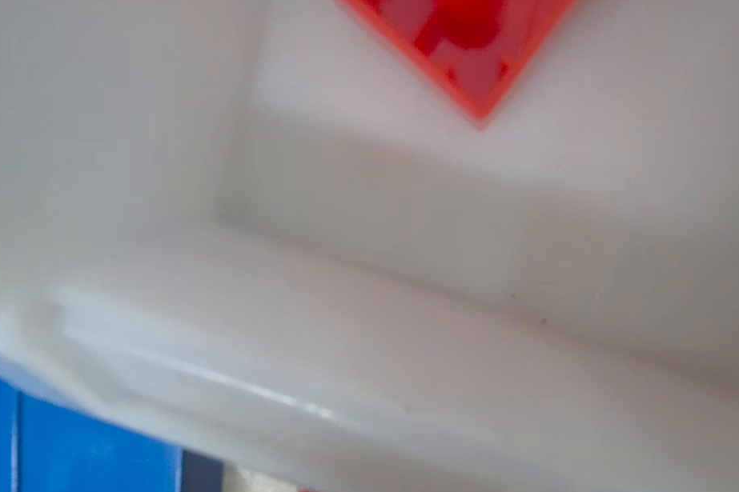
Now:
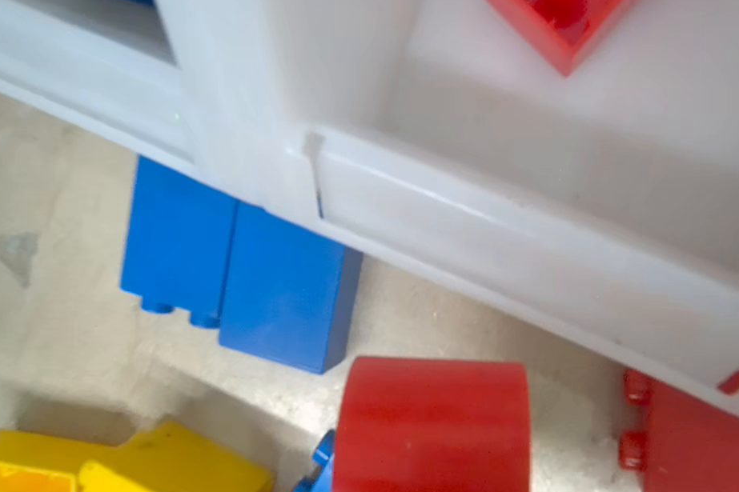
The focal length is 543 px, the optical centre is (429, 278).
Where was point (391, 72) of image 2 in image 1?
[226, 133]
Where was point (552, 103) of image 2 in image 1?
[466, 163]
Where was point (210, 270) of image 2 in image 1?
out of view
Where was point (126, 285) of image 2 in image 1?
out of view
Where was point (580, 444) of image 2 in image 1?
out of view
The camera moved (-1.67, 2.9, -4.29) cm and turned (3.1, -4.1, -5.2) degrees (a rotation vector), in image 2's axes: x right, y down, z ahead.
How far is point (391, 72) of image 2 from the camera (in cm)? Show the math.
Match in image 1: (226, 133)
Lens distortion: small, but non-square pixels can throw off triangulation
Depth by eye ≈ 14.2 cm
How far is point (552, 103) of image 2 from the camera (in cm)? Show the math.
Match in image 1: (466, 163)
Lens distortion: small, but non-square pixels can throw off triangulation
Depth by eye ≈ 13.8 cm
